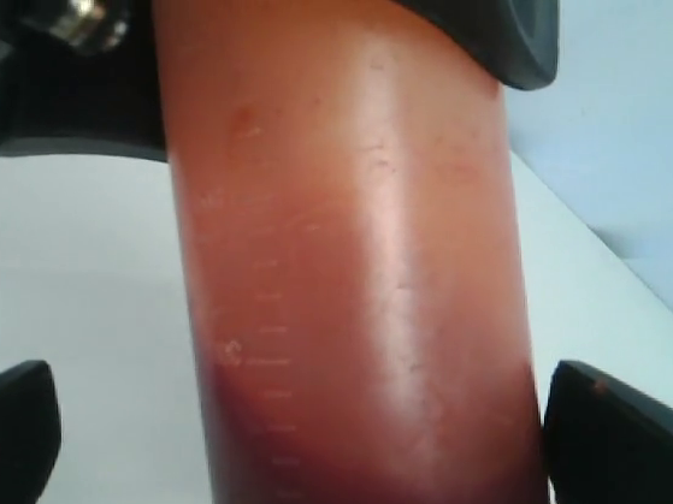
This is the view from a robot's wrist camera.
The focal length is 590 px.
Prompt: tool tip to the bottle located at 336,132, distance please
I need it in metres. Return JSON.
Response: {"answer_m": 0.066}

